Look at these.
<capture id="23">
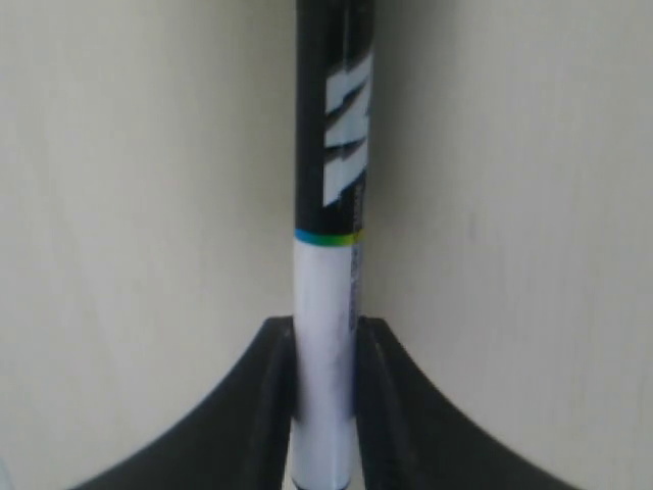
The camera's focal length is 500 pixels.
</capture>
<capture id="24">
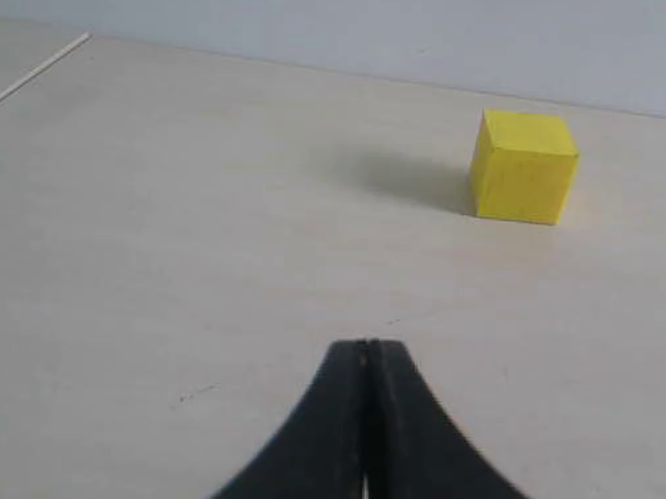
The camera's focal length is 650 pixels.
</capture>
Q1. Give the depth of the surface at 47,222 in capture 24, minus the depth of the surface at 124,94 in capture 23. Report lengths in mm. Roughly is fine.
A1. 304 millimetres.

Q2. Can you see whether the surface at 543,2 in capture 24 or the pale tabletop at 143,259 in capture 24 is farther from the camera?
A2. The surface at 543,2 in capture 24.

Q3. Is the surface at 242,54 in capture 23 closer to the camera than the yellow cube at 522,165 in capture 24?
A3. Yes.

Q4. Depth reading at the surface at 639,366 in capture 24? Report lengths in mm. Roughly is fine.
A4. 365 millimetres.

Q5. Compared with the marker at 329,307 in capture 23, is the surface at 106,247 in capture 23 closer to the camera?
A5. No.

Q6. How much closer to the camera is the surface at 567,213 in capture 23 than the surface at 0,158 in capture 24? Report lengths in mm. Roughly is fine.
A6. 400 millimetres.

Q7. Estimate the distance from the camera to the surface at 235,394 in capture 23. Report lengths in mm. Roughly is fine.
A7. 82 millimetres.

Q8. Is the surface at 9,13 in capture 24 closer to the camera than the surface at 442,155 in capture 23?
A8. No.

